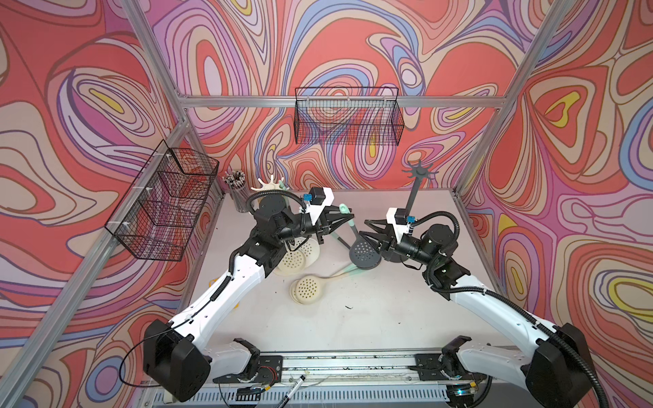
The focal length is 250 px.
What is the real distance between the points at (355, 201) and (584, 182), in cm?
81.9
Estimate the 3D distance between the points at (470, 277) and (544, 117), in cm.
59.3
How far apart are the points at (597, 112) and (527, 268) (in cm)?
48.6
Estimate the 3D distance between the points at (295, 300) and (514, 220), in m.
0.822
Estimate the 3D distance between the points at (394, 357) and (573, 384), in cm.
45.7
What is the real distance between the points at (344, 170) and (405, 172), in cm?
49.1
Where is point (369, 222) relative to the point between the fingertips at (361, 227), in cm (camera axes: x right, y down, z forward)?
2.2, -1.4, -0.1
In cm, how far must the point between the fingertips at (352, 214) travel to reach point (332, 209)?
5.5
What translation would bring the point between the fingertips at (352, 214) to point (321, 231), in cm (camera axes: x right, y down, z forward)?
-7.6, 3.9, -5.9
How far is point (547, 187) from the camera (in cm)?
75.4
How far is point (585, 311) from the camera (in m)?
0.648
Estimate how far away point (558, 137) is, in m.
0.720
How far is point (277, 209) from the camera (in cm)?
51.7
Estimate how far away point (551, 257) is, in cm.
73.8
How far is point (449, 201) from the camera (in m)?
1.209
